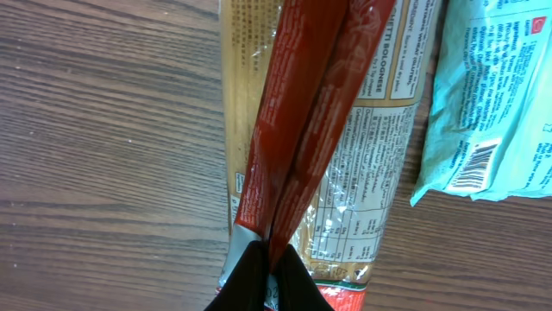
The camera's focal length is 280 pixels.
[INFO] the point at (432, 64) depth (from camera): 12.6 cm
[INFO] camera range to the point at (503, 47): 10.0 cm
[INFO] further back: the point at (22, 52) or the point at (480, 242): The point at (480, 242)
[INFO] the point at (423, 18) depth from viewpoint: 9.2 cm
